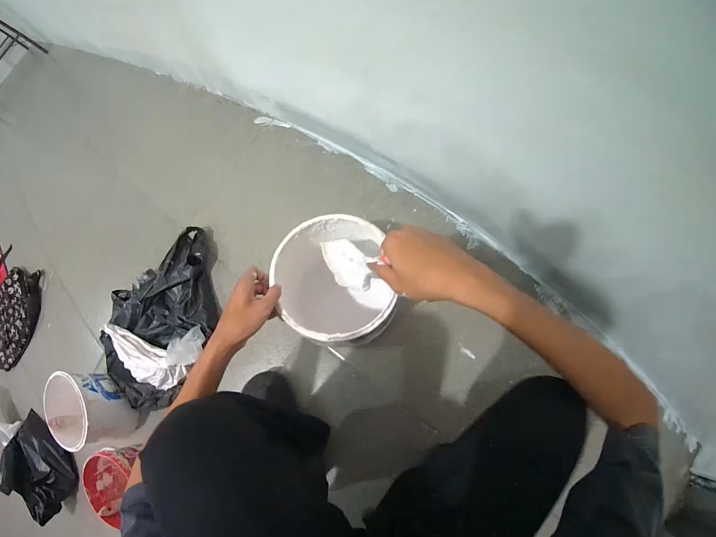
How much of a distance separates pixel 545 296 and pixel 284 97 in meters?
0.706

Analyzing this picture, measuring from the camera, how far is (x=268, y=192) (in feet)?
2.381

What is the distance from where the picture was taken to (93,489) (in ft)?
1.345

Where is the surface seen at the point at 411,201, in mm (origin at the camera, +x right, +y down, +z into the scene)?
(115, -139, 692)

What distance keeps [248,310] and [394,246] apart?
208mm

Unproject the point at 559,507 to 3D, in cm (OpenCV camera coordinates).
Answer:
(22.7, 24.1, 23.7)

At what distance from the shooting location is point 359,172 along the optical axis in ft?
2.332

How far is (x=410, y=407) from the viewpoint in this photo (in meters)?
0.599

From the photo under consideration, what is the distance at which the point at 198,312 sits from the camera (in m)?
0.625

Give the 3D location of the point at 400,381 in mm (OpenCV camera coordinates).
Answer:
(85, 212, 610)

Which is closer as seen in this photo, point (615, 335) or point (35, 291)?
point (615, 335)

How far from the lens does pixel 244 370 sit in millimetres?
628

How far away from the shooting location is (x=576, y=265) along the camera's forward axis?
506mm

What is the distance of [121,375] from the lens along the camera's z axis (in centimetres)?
60.2

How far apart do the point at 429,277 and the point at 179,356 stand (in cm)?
50.7

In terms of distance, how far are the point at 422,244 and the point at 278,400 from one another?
1.362 ft

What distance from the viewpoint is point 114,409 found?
530 millimetres

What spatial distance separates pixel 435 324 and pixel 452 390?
0.434 ft

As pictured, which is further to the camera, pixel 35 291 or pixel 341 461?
pixel 35 291

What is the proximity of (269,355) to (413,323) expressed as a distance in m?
0.293
